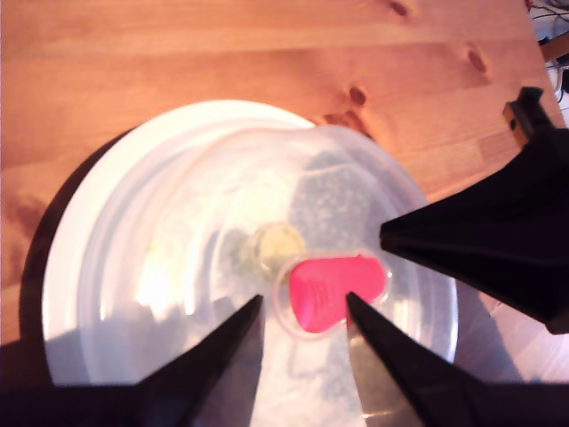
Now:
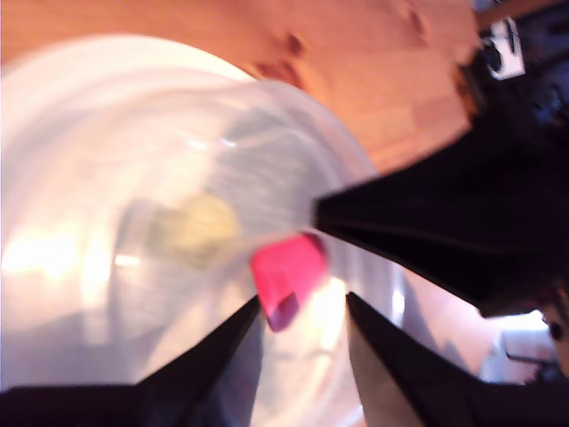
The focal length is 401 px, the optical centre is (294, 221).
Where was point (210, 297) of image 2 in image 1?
[280, 307]
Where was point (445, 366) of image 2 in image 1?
on the gripper
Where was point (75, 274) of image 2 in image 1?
[177, 279]
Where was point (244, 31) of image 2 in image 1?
[312, 88]
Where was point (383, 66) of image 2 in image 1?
[445, 105]
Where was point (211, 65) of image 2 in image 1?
[282, 117]
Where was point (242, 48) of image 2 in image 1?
[309, 101]
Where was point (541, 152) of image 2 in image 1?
out of view
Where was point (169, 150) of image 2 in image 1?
[248, 185]
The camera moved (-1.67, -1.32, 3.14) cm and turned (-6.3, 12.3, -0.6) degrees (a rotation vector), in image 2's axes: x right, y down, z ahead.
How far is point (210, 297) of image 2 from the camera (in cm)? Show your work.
Same point in image 1: (280, 307)
Lens distortion: small
Corrected for the turn = (280, 307) rotated by (6.3, -12.3, 0.6) degrees = (192, 263)
Shift in y = 263 - 297 = -34 px
Pixels from centre = 263 - 221 = 42 px
Depth = (focal length * move down - pixels from centre * move ahead) / shift = (401 * (-1.32) - 42 * 3.14) / (-34) = (-529.32 - 131.88) / (-34) = -661.2 / (-34) = 19.4 cm
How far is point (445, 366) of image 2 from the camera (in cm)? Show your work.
Same point in image 1: it moves with the camera, so can't triangulate
Estimated depth: about 8.5 cm
